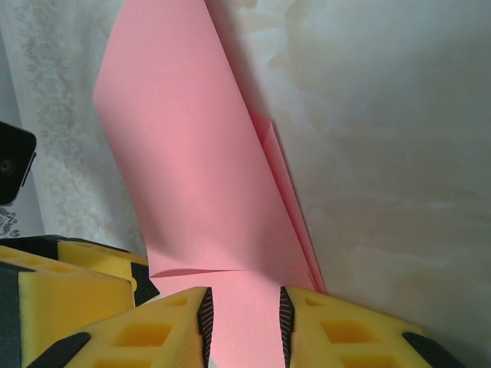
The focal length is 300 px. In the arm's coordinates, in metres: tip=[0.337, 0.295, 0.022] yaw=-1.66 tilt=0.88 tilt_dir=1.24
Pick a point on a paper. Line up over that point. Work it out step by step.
Paper: at (192, 176)
Spot straight below the gripper: (271, 288)
Gap right in the picture ≈ -0.041 m
Gap up in the picture ≈ 0.031 m
Picture right, in the arm's axes = (cos(yaw), sin(yaw)) = (cos(-1.66), sin(-1.66)) = (-0.089, -0.996)
Picture up, in the arm's axes = (-sin(yaw), cos(yaw)) = (0.996, -0.089)
Move = gap right · picture right + gap up · picture up = -0.041 · (-0.089, -0.996) + 0.031 · (0.996, -0.089) = (0.035, 0.038) m
New position = tip + move = (0.337, 0.295) + (0.035, 0.038) = (0.372, 0.333) m
Length of the move = √(0.035² + 0.038²) = 0.052 m
Already lined up (within 0.02 m)? 0.052 ≥ 0.02, so no
